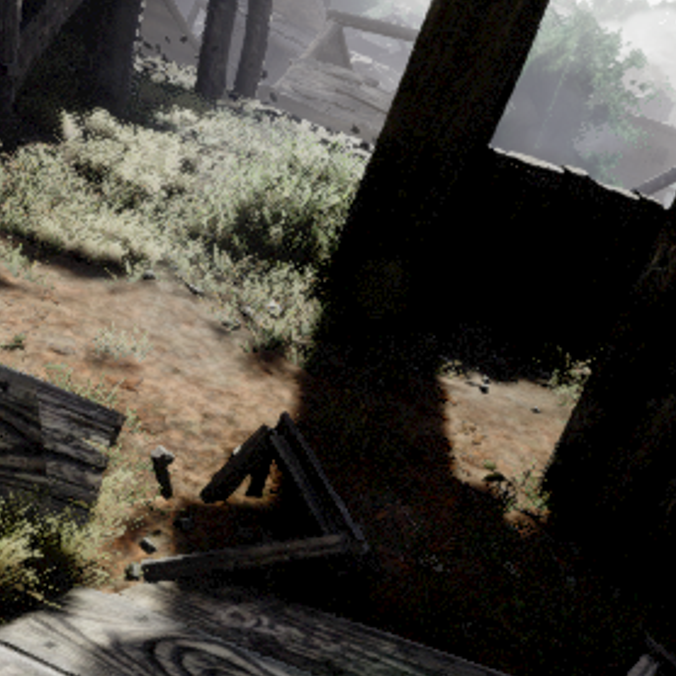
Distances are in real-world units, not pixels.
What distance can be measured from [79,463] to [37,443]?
120mm

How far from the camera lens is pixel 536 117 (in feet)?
124

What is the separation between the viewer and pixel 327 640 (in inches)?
73.8

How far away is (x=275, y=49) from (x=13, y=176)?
43.6 m

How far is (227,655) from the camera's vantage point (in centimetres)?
169

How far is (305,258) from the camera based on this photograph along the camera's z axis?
538 centimetres

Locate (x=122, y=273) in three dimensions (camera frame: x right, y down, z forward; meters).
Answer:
(-1.16, -0.34, 4.36)

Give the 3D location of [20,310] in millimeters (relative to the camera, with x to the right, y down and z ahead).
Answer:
(-1392, -111, 3544)

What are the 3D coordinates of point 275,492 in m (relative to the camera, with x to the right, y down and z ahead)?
(-0.21, 0.55, 2.74)

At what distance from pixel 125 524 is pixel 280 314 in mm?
1963

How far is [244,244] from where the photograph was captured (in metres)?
5.17

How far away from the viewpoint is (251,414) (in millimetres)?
3289

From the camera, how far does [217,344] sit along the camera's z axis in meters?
3.87

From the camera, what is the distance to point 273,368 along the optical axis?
3802 millimetres

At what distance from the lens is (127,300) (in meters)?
4.03
